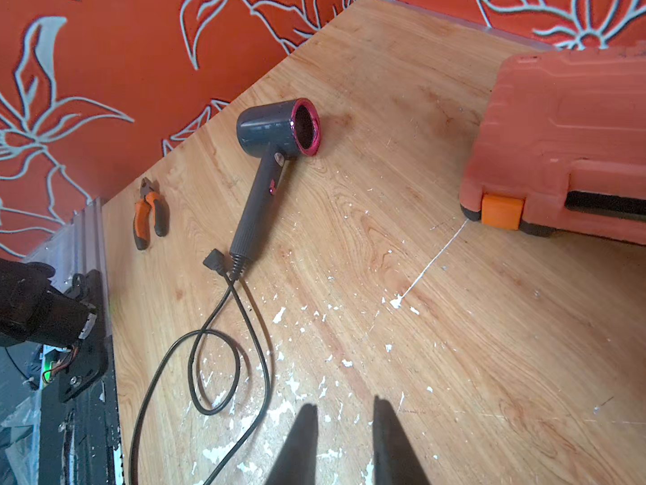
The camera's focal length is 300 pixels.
Prompt: Need depth of the orange moulded case at pixel [625, 123] from the camera. In mm, please.
Response: Around 243 mm.

Prompt: the depth at the grey hair dryer at pixel [272, 127]? In mm, please.
Response: I'd estimate 440 mm.

Prompt: depth from camera for the surface at [161, 30]
In mm, please.
Response: Around 590 mm.

Prompt: Of the surface at [280, 108] and the surface at [208, 150], is the latter farther from the camera? Write 1 for yes and 0 for no.
Response: 1

Prompt: How much distance lies between the surface at [583, 370] and the orange moulded case at pixel [625, 123], point to point? In mm, please.
Response: Approximately 200 mm.

Prompt: Identify whichever of the surface at [583, 370] and the surface at [340, 89] lies farther from the camera.
Response: The surface at [340, 89] is further away.

Prompt: Which is nearer to the camera, would you say: the surface at [164, 77] or the surface at [548, 255]?
Response: The nearer one is the surface at [548, 255].

